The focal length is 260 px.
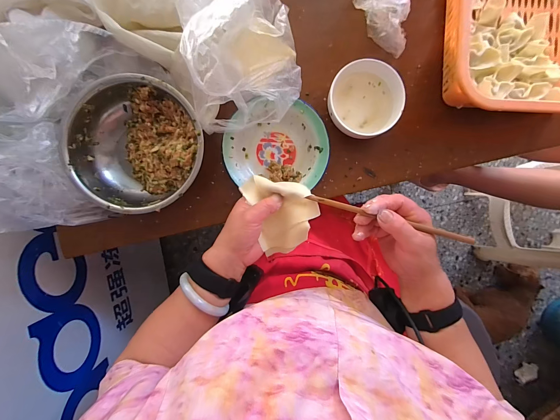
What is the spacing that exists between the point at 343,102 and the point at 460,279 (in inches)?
41.85

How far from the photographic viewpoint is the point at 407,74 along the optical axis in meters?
0.468

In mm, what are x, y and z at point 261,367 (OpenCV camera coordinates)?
(-16, 132, 220)

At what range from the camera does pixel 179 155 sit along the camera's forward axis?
0.404 meters

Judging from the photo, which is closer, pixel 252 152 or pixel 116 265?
pixel 252 152

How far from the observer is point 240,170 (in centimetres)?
43.5

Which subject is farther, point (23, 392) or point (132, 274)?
point (132, 274)

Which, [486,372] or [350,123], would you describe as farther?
[350,123]

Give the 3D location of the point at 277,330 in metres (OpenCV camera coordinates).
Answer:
(-0.003, 0.116, 0.252)

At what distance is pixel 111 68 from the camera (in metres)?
0.420

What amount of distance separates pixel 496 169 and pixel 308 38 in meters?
0.536

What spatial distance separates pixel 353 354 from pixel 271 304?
0.312 feet

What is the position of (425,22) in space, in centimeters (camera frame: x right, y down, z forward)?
(25.9, -33.5, 46.8)

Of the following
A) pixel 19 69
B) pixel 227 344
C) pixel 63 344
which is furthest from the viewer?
pixel 63 344

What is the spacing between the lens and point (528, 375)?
3.761 ft

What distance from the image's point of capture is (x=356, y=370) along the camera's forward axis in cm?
22.9

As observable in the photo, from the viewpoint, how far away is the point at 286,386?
0.217 m

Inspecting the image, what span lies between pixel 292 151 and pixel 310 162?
0.037 metres

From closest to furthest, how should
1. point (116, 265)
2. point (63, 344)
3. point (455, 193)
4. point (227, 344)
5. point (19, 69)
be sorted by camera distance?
1. point (227, 344)
2. point (19, 69)
3. point (63, 344)
4. point (116, 265)
5. point (455, 193)

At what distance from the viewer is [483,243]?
1.112 metres

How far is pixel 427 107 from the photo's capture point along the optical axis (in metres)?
0.466

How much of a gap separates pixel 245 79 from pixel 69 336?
55.6 cm

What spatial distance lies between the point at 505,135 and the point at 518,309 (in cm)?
88.2
